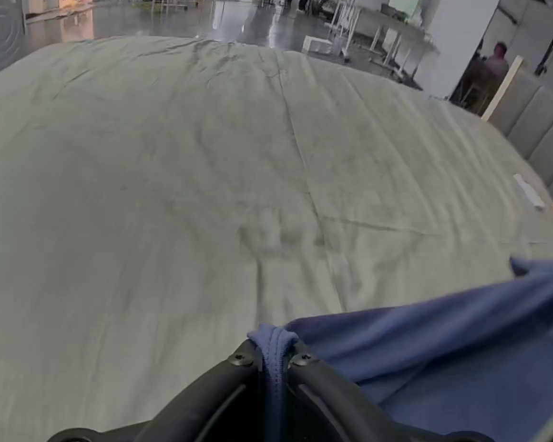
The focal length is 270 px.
The point at (427,31) lies at roughly 263 cm from the camera.
Along the camera's viewing axis, the point at (45,121) is 33 cm out.
Of the point at (346,289) and the point at (213,162), nearest the camera position is the point at (346,289).
The camera sees the point at (277,422) at a depth of 8 cm.
Between the point at (390,210) and the point at (200,241), the greater distance from the camera belongs to the point at (390,210).
Going straight from the point at (200,241) to the point at (427,31) covers 401 cm.
